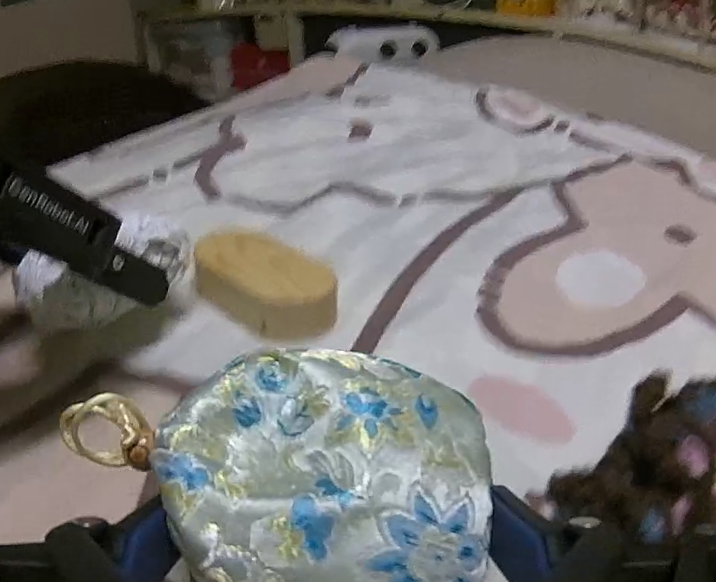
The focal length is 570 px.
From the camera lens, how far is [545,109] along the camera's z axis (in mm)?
529

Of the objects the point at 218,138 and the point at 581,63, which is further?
the point at 581,63

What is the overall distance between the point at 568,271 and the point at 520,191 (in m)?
0.102

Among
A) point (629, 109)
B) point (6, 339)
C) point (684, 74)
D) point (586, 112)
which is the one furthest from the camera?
point (684, 74)

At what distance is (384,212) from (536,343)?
0.147 meters

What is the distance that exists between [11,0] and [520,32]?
1.852 m

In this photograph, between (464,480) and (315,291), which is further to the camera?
(315,291)

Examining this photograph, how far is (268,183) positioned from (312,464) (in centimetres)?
31.8

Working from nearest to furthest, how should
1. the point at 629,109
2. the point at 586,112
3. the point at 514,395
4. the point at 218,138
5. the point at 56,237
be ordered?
the point at 56,237 < the point at 514,395 < the point at 218,138 < the point at 586,112 < the point at 629,109

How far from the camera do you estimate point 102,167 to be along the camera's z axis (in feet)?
1.408

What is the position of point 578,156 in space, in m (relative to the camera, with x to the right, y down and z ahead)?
(0.183, -0.115, 0.441)

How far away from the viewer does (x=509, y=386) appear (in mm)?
236

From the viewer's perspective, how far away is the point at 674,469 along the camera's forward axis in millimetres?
137

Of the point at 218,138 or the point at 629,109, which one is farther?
the point at 629,109

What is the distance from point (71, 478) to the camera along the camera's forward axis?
7.48 inches

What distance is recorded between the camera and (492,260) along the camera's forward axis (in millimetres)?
316

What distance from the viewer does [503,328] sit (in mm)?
266

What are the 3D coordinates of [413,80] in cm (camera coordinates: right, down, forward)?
(6.1, -23.1, 59.0)

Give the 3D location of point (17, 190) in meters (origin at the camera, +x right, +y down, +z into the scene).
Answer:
(-0.100, -0.033, 0.145)

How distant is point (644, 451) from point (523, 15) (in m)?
1.115

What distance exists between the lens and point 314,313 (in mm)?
259

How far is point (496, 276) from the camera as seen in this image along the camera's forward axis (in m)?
0.302

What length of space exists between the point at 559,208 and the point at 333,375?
0.293 m
